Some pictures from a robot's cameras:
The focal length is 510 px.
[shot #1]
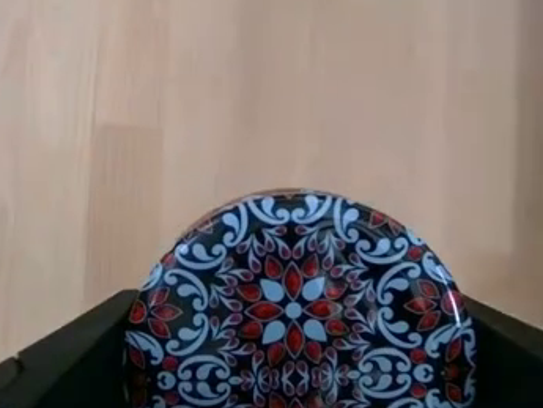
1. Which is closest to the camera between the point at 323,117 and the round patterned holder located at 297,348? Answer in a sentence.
When the point at 323,117 and the round patterned holder located at 297,348 are compared by distance to the camera, the closer is the round patterned holder located at 297,348.
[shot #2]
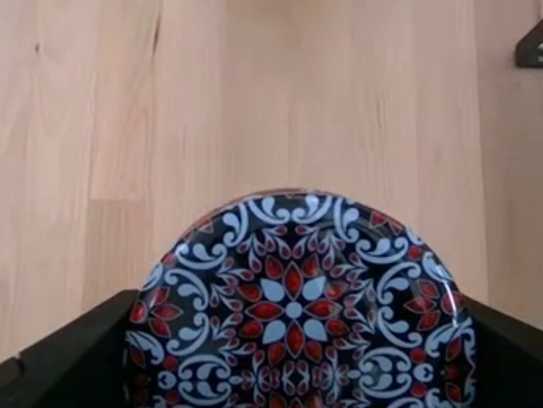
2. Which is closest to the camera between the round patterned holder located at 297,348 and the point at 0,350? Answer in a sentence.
In the depth comparison of the round patterned holder located at 297,348 and the point at 0,350, the closer one is the round patterned holder located at 297,348.
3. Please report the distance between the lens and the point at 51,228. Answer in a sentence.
The point at 51,228 lies at roughly 13.7 in from the camera.
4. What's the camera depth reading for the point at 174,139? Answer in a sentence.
The picture puts the point at 174,139 at a depth of 14.4 in.
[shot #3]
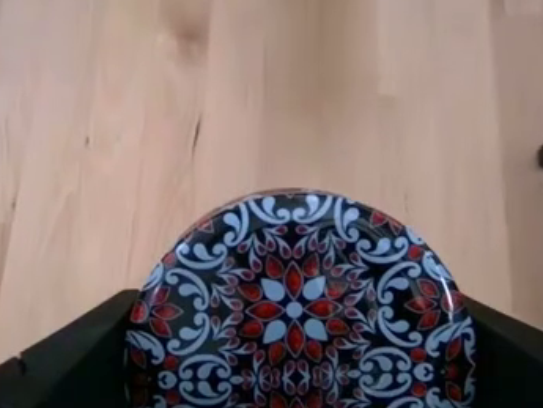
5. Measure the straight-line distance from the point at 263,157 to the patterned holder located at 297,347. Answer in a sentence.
The Euclidean distance from the point at 263,157 to the patterned holder located at 297,347 measures 12.8 in.
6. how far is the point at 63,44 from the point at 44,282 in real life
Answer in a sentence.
The point at 44,282 and the point at 63,44 sit about 8.0 in from each other.
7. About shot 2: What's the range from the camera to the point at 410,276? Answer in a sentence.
From where the picture was taken, the point at 410,276 is about 3.3 in away.
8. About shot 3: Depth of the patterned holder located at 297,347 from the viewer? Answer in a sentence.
The range from the camera to the patterned holder located at 297,347 is 3.2 in.
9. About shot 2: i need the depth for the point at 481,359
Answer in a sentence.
The distance between the lens and the point at 481,359 is 3.5 in.
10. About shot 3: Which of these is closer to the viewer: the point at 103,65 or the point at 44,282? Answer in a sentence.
Of the point at 103,65 and the point at 44,282, the lower depth value goes to the point at 44,282.
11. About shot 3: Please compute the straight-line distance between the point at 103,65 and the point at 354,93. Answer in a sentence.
A straight line from the point at 103,65 to the point at 354,93 would be 8.2 in long.
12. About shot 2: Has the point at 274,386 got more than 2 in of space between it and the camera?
yes
